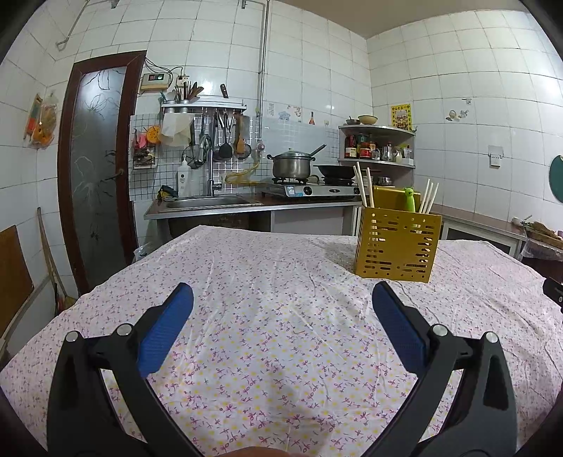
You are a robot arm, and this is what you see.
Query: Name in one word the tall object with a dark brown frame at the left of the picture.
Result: Door
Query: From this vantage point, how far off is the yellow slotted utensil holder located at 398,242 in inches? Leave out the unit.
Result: 13.6
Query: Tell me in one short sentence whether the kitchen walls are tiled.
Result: Yes, the kitchen walls are covered in tiles.
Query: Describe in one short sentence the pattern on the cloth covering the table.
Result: The cloth has a pattern of tiny scattered flowers on a white background.
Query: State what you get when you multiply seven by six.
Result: Forty-two
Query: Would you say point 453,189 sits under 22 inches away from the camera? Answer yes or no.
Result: No.
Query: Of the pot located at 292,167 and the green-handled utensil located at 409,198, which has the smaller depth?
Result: green-handled utensil
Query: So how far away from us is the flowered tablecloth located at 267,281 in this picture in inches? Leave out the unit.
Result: 13.7
